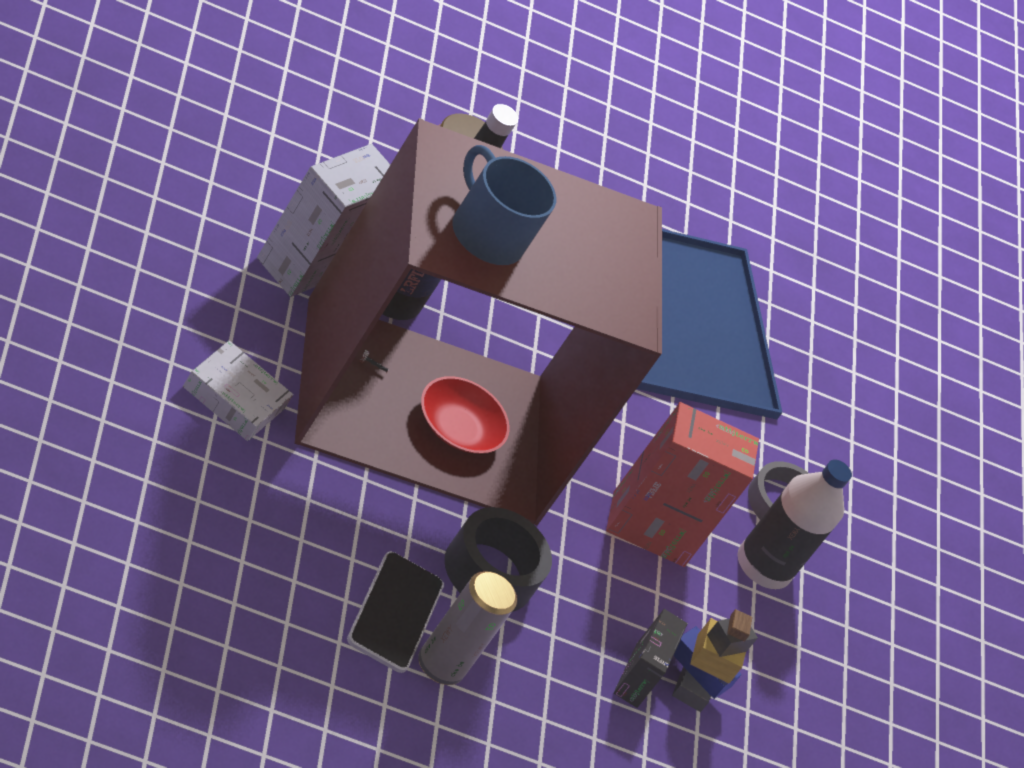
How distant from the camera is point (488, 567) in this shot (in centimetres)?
387.2

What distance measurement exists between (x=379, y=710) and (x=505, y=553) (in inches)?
11.58

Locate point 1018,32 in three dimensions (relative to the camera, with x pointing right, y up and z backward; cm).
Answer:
(69.0, 47.9, -503.8)

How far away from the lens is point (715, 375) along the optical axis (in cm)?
429.9

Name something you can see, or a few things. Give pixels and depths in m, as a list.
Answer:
- phone (395, 612): 3.829 m
- block (739, 625): 3.884 m

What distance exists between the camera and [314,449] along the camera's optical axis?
3.939 m

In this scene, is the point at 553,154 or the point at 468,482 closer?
the point at 468,482

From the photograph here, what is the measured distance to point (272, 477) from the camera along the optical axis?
12.751ft

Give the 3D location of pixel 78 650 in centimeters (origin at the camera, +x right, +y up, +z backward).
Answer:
(-42.5, -26.1, -362.2)

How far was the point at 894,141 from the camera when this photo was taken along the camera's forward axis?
4.752 m

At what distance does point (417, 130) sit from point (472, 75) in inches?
23.44

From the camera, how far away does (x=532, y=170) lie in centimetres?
380.1

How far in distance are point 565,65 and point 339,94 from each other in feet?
1.157

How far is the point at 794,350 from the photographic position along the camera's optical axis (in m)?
4.396

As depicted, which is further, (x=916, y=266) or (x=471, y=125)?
(x=916, y=266)

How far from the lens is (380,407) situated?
13.181 feet

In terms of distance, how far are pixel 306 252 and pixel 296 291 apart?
0.058 m

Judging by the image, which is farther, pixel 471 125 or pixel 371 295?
pixel 471 125
